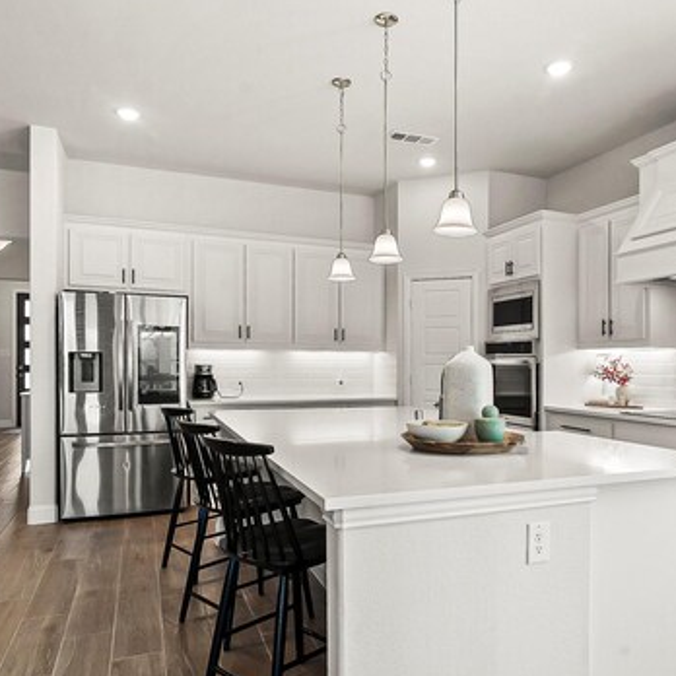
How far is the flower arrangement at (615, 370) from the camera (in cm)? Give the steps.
Opposite edges: (591, 371), (634, 371)
Physical size ≈ 31.4 cm
Apparent size = 634 − 591 = 43 px
Focal length ≈ 670 px
Distance = focal length × physical size ÷ apparent size = 670 × 31.4 ÷ 43 = 489.3 cm
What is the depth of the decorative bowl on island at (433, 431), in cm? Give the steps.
Opposite edges: (406, 430), (466, 430)
Physical size ≈ 21.7 cm
Apparent size = 466 − 406 = 60 px
Distance = focal length × physical size ÷ apparent size = 670 × 21.7 ÷ 60 = 242.3 cm
